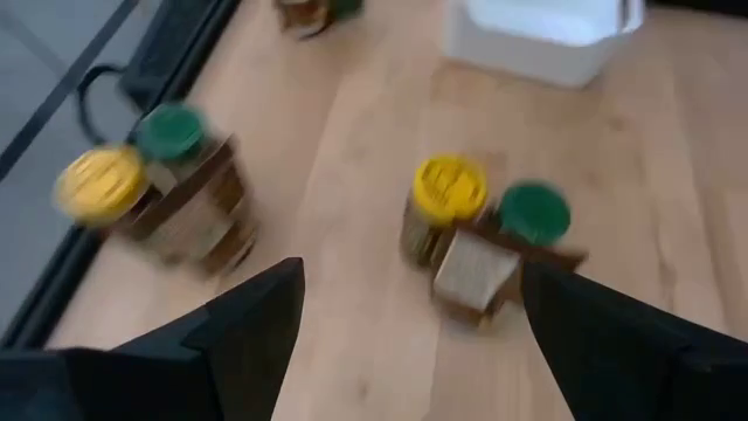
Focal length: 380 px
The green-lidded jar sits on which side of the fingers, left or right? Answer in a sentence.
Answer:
To grasp the green-lidded jar, the jaws have to slide right.
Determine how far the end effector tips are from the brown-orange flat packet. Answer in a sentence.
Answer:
Measured from the fingertips, the brown-orange flat packet is 12.7 centimeters away.
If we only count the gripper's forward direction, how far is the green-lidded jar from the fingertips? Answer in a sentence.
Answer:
In the gripper's forward direction, the gap from the tips to the green-lidded jar measures 12.4 centimeters.
